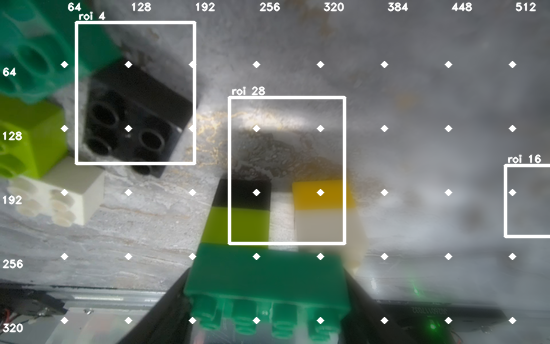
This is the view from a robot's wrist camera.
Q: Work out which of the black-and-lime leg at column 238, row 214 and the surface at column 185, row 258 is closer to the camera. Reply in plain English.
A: Checking the black-and-lime leg at column 238, row 214 against the surface at column 185, row 258, the one with less depth is the black-and-lime leg at column 238, row 214.
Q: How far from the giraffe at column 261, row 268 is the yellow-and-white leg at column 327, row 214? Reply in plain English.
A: The estimated distance from the giraffe at column 261, row 268 to the yellow-and-white leg at column 327, row 214 is 4.1 cm.
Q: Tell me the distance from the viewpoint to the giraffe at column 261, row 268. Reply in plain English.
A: Measured from the camera, the giraffe at column 261, row 268 is 7.8 cm away.
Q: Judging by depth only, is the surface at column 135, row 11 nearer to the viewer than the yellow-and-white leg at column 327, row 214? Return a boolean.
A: true
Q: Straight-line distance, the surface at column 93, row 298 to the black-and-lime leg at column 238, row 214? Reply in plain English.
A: The distance of the surface at column 93, row 298 from the black-and-lime leg at column 238, row 214 is about 31.4 cm.
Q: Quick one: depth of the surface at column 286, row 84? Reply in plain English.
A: Relative to the camera, the surface at column 286, row 84 sits at a depth of 8.0 cm.
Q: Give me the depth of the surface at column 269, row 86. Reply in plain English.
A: The surface at column 269, row 86 appears at a camera distance of 8.1 cm.
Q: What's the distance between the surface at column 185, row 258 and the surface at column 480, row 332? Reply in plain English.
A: distance from the surface at column 185, row 258 to the surface at column 480, row 332 is roughly 40.6 cm
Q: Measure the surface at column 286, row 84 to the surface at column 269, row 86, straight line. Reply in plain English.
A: The Euclidean distance from the surface at column 286, row 84 to the surface at column 269, row 86 measures 0.7 cm.
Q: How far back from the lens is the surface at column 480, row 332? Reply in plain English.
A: The surface at column 480, row 332 has a depth from the camera of 26.7 cm.
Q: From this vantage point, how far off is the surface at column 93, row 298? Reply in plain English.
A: The surface at column 93, row 298 is at a depth of 26.3 cm.
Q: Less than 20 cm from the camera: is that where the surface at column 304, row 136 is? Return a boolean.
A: true
